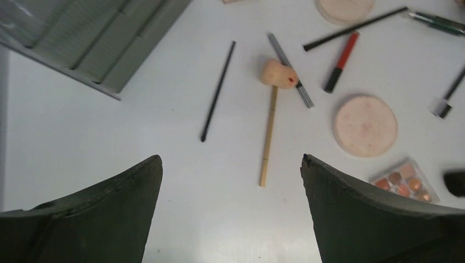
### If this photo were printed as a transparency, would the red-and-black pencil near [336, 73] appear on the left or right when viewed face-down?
left

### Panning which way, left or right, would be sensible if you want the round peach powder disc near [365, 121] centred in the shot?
right

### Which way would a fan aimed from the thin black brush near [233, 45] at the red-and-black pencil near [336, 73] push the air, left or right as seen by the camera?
right

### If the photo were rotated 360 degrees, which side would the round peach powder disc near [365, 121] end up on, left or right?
right

